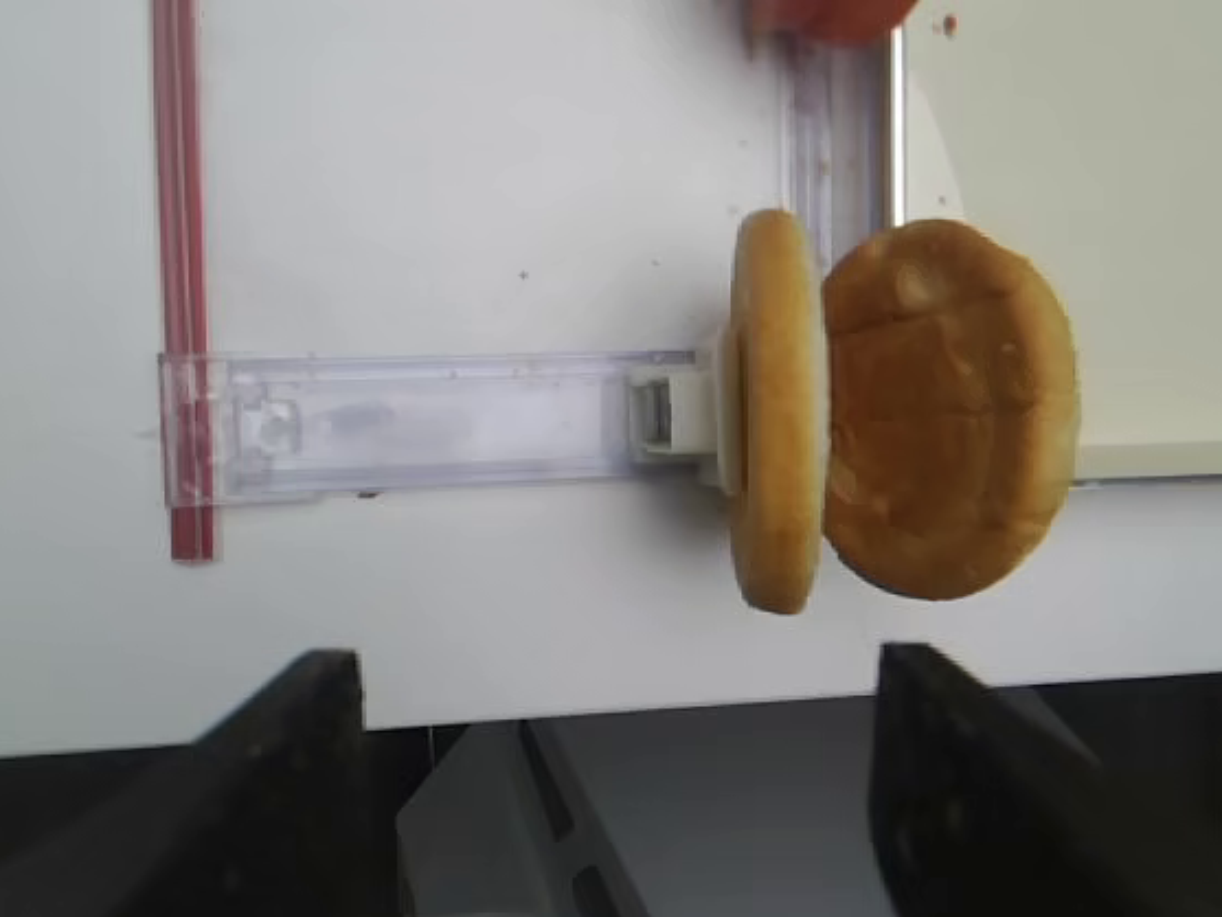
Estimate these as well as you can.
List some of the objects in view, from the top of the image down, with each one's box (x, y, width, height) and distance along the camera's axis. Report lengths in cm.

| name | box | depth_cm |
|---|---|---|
| red strip | [151, 0, 64, 564] | 27.6 |
| round brown bread bun | [722, 211, 107, 403] | 20.8 |
| round brown bread bun | [823, 219, 256, 380] | 23.5 |
| clear plastic strip | [160, 351, 533, 156] | 28.0 |

